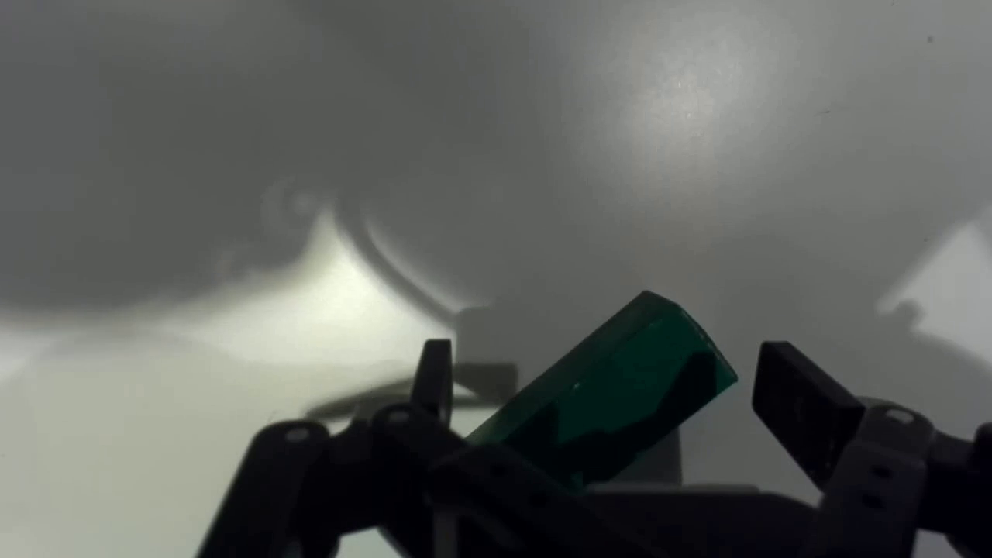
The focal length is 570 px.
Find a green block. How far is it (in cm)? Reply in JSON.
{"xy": [645, 370], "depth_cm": 18.7}
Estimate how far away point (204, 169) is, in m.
0.21
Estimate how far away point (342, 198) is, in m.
0.21
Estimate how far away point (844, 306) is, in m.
0.22
